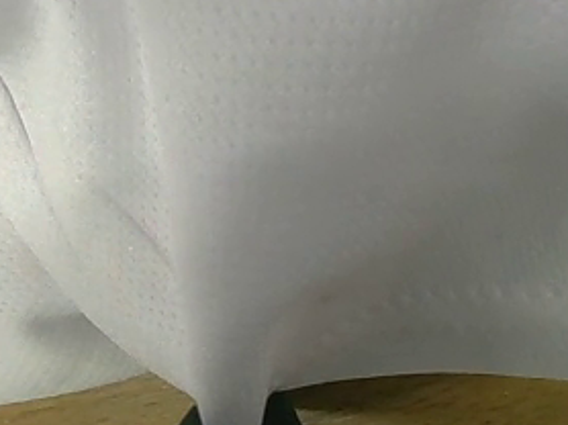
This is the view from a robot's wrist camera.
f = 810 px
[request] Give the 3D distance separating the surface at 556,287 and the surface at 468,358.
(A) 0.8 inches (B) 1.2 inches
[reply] A
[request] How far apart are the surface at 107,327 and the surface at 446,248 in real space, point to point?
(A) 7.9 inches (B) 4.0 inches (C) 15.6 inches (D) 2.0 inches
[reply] D
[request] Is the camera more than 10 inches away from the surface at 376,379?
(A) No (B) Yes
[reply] A
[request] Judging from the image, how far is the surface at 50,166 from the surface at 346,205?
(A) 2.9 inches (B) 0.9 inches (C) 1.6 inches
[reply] C
